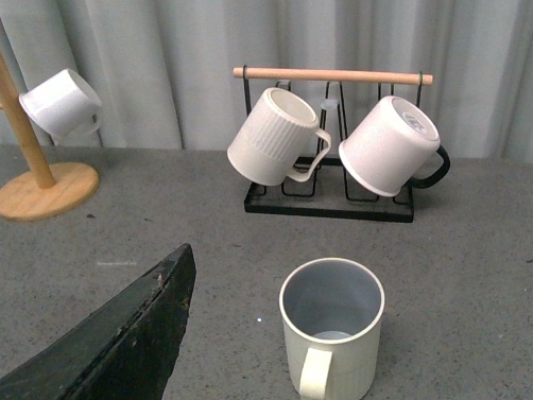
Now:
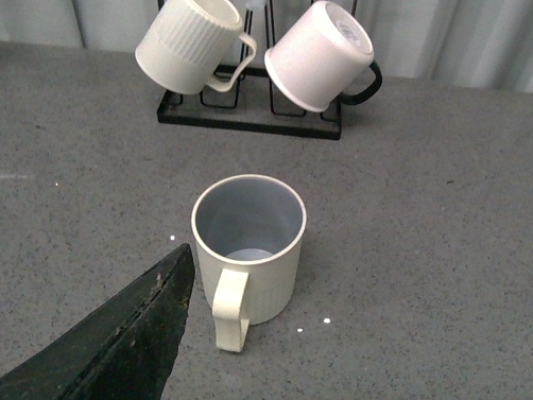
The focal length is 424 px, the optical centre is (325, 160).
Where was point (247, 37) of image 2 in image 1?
[323, 132]
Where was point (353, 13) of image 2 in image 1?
[417, 104]
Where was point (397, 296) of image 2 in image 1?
[483, 383]
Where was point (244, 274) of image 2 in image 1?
[328, 353]
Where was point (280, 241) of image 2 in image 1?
[361, 322]
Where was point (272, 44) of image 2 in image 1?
[345, 136]
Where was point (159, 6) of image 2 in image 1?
[248, 112]
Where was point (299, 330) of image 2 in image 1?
out of view
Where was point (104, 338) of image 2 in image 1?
on the gripper
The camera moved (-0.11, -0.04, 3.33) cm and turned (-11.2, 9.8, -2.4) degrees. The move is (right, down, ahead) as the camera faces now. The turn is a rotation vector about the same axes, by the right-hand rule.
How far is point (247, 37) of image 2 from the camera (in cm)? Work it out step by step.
In image 1: (323, 132)
Lens distortion: small
With the camera's turn undone = (323, 132) rotated by (11.2, -9.8, 2.4) degrees = (251, 44)
Disparity in y = 44 - 37 = 7 px, too small to triangulate
Depth by eye ≈ 46.1 cm
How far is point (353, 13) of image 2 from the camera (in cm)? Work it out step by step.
In image 1: (417, 104)
Lens distortion: small
With the camera's turn undone = (417, 104) rotated by (11.2, -9.8, 2.4) degrees = (349, 21)
Disparity in y = 21 - 13 = 8 px, too small to triangulate
Depth by eye ≈ 49.4 cm
